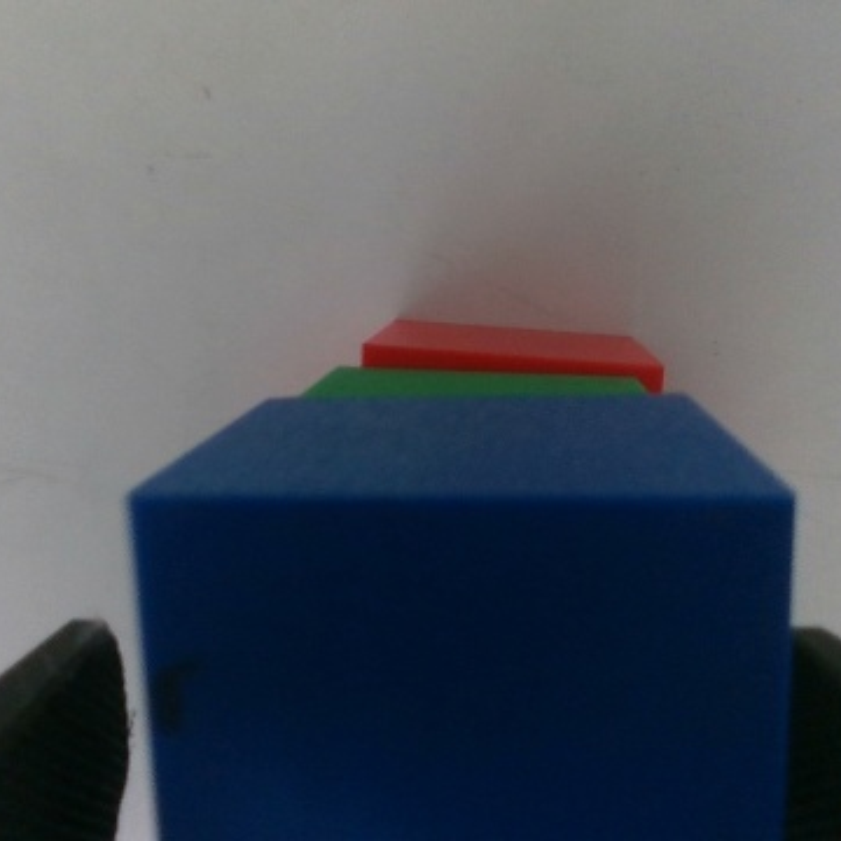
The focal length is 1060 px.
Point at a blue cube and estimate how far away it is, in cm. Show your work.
Pixel: (466, 613)
Edge pixels: (141, 616), (788, 616)
Apparent size = 788 − 141 = 647 px
Real size ≈ 6.3 cm
Depth = focal length × real size / apparent size = 1060 × 6.3 / 647 = 10.3 cm
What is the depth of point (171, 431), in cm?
23.9
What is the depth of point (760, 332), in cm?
22.4
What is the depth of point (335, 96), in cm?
22.3
